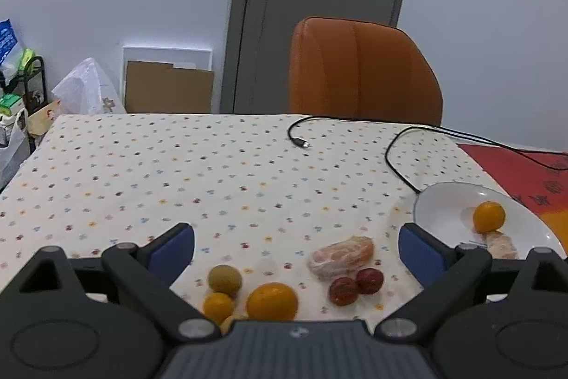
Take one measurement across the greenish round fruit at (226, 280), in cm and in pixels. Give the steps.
Actual span ~ 2.9 cm
Opposite edges: (207, 274), (242, 286)
Span in the image = sqrt((242 - 207)**2 + (286 - 274)**2) = 37 px
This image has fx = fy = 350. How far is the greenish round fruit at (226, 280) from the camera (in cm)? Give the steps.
Depth = focal length * actual span / span in the image = 350 * 2.9 / 37 = 27.4 cm
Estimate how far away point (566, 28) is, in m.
0.781
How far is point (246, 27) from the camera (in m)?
1.637
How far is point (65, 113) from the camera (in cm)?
138.5
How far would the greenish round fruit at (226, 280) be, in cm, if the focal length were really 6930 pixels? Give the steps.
Depth = focal length * actual span / span in the image = 6930 * 2.9 / 37 = 543.2 cm
